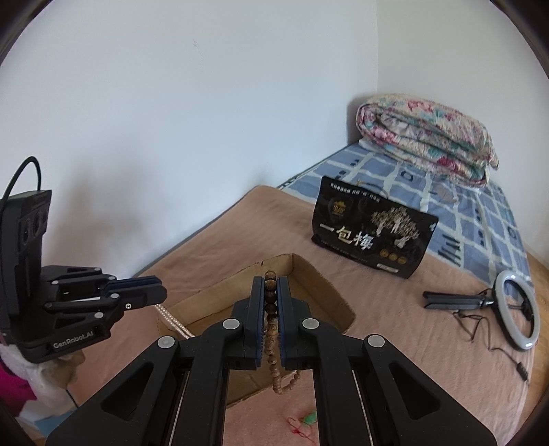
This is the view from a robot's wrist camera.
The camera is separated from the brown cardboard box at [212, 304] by 32.8 centimeters.
